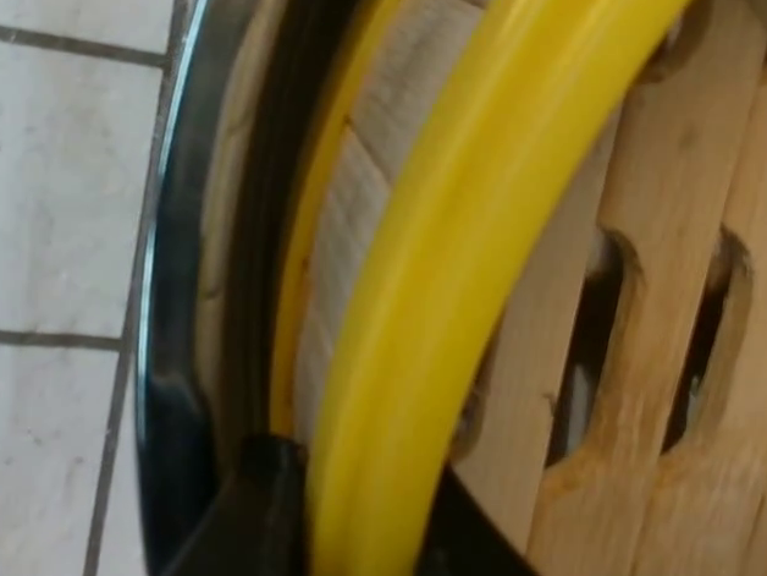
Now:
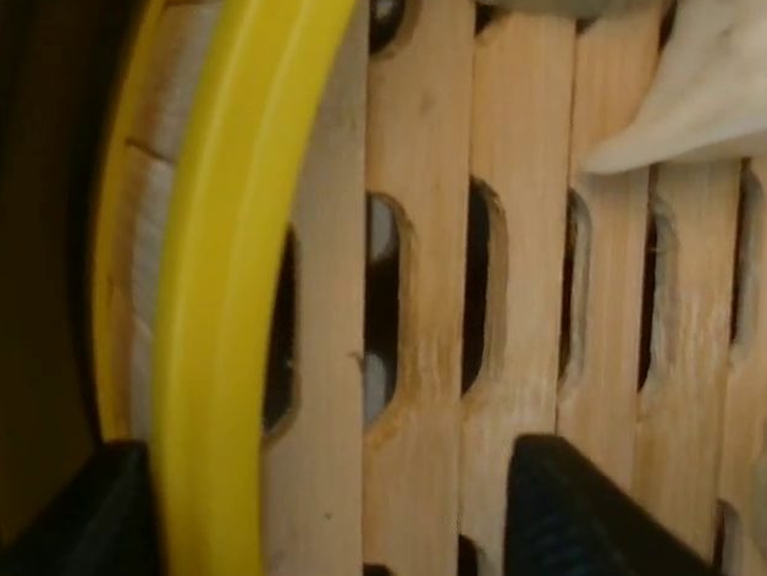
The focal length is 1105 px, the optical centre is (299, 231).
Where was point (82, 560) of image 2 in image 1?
on the gripper
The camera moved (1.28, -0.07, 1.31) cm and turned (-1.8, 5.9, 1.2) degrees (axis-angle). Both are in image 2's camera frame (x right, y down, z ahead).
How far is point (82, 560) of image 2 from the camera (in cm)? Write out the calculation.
Match in image 1: it moves with the camera, so can't triangulate
Depth by eye ~ 8.9 cm
